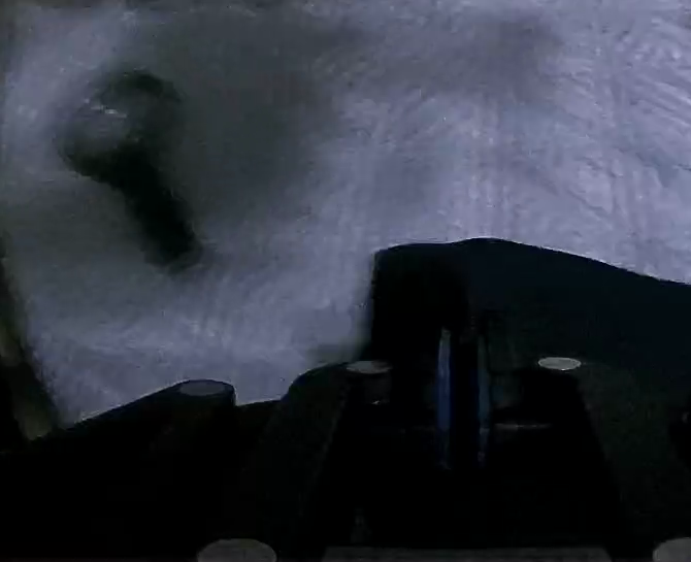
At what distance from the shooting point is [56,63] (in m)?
0.428

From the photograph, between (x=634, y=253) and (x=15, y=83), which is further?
(x=15, y=83)

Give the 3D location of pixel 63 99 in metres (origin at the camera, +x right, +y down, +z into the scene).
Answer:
(-0.155, -0.092, 0.397)

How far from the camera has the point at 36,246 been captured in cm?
32.2

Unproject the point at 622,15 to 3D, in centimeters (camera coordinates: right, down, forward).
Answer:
(12.4, -11.8, 32.2)

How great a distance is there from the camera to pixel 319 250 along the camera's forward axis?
0.280 metres

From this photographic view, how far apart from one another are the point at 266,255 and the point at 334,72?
0.353 ft

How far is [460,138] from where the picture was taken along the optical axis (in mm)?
298

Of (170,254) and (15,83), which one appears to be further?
(15,83)

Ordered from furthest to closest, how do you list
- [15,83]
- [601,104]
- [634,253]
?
[15,83]
[601,104]
[634,253]

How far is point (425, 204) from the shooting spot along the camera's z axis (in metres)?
0.281

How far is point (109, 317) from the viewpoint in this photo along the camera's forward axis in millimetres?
286

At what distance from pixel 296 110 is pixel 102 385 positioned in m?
0.147

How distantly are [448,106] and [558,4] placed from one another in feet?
0.276

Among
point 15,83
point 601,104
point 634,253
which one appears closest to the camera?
point 634,253

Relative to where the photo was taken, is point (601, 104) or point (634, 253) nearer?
point (634, 253)

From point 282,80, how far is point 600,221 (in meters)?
0.170

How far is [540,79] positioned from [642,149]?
0.060 meters

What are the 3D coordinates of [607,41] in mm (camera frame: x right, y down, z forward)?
(113, -103, 313)

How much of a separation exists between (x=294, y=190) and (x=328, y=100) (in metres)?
0.055

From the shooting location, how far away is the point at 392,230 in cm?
27.7

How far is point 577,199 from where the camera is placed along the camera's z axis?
0.263 metres

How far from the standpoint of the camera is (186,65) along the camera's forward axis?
15.14 inches
